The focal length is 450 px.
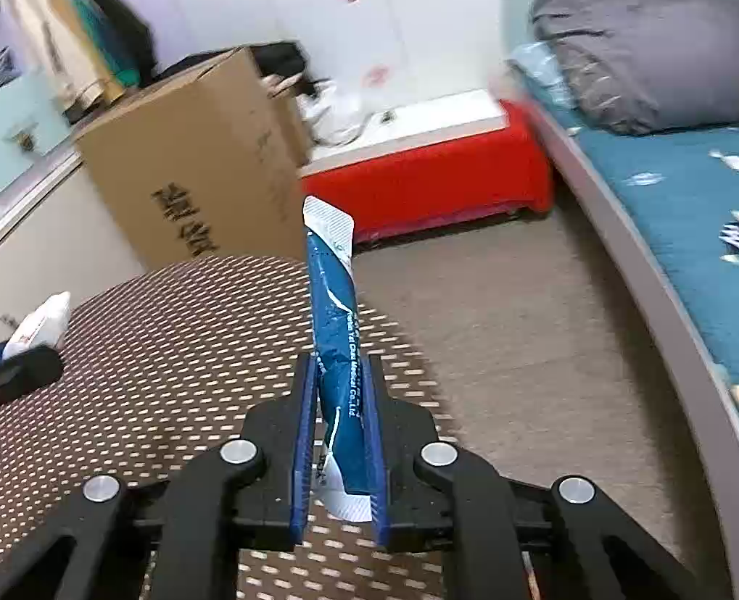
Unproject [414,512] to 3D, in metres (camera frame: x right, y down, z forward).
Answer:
(0.008, 0.037, 0.070)

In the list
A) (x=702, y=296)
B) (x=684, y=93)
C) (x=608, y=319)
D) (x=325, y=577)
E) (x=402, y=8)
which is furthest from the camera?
(x=402, y=8)

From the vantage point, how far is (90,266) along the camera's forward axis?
1.016m

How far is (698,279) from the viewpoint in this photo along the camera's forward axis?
58.3 cm

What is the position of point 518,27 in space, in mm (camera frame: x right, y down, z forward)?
(553, -956, 1318)

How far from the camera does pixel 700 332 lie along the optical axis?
53.7 centimetres

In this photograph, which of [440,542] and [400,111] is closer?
[440,542]

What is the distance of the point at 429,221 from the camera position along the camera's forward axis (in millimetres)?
1501

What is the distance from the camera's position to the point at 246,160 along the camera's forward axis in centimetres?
100.8

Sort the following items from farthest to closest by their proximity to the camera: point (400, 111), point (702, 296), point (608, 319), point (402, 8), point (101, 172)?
1. point (400, 111)
2. point (402, 8)
3. point (608, 319)
4. point (101, 172)
5. point (702, 296)

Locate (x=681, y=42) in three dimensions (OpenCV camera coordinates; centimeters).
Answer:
(80.3, -61.1, 77.3)

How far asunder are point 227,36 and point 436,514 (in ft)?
5.706

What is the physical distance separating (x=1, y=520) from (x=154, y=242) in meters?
1.020

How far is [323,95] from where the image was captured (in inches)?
54.92

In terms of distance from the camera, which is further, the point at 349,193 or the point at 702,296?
the point at 349,193

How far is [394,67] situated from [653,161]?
101.3 cm

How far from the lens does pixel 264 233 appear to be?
3.778 ft

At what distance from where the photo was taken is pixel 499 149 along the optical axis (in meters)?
1.307

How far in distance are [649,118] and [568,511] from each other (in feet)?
3.697

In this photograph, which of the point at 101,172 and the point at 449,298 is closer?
the point at 101,172

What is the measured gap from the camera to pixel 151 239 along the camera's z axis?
3.779 feet

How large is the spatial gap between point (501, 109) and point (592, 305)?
0.697m

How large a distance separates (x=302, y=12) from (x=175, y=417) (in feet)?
4.974
